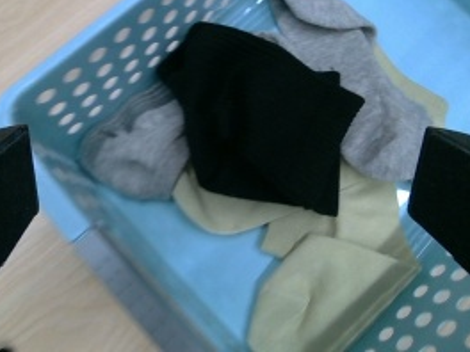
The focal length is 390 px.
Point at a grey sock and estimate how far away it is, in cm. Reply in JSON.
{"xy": [134, 148], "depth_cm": 21.3}
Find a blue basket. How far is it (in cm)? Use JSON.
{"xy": [469, 15], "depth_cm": 26.9}
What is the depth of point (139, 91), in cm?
24.2
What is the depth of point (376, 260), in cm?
21.0
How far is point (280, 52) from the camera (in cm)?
21.5
